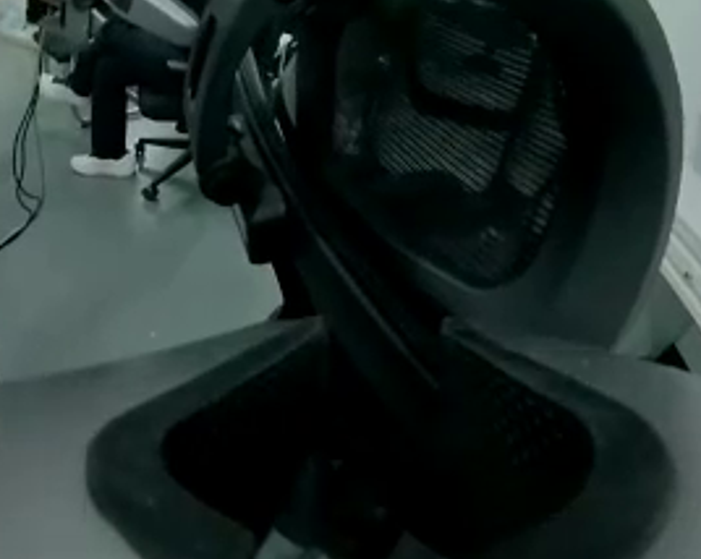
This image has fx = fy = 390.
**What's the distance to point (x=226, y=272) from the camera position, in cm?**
about 143.7 centimeters

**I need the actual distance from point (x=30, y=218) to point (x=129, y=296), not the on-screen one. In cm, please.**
about 56.9 centimeters

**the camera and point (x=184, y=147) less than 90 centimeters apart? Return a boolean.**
false

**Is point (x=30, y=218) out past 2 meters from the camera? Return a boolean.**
false

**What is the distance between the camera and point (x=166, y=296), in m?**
about 1.296 meters

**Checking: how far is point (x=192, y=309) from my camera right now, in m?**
about 1.296 meters

